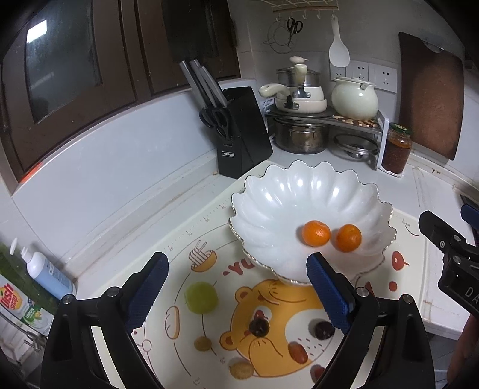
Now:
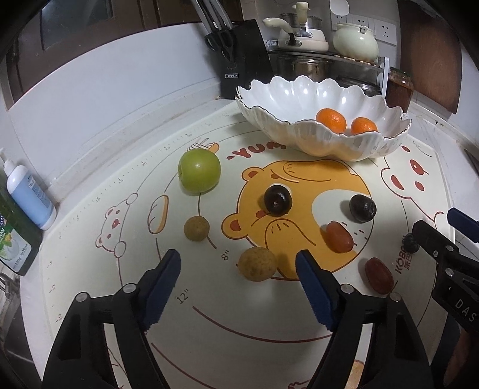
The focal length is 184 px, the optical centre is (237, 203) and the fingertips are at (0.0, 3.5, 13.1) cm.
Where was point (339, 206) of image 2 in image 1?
[307, 324]
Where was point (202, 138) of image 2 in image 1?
[201, 241]
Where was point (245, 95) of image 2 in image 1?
[239, 204]
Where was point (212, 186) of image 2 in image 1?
[211, 309]
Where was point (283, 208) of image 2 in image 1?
[262, 334]
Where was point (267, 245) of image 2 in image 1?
[250, 356]
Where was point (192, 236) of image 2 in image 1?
[199, 348]
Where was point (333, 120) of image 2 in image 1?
[316, 236]
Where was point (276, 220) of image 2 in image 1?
[257, 338]
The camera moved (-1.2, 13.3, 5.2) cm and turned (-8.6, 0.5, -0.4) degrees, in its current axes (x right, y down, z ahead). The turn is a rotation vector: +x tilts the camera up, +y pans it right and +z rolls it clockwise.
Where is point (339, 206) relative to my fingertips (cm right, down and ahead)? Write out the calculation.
In image 1: (307, 324)
Lens distortion: too large to triangulate
Depth by eye ~ 16.9 cm
Right of the camera ~ 10.5 cm
Down from the camera ~ 0.3 cm
Offset = (right, down, depth) - fingertips = (10.5, 0.3, 16.9) - (0.0, 3.5, 13.1) = (10.5, -3.2, 3.8) cm
Is that point where the fingertips would close? no
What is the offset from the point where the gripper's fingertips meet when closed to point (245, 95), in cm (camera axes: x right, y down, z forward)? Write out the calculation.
In image 1: (239, 204)
Lens distortion: too large to triangulate
Depth by eye ~ 26.9 cm
Right of the camera ~ 1.3 cm
Down from the camera ~ -18.0 cm
Offset = (right, down, depth) - fingertips = (1.3, -18.0, 26.9) - (0.0, 3.5, 13.1) = (1.3, -21.5, 13.8) cm
Is that point where the fingertips would close? no
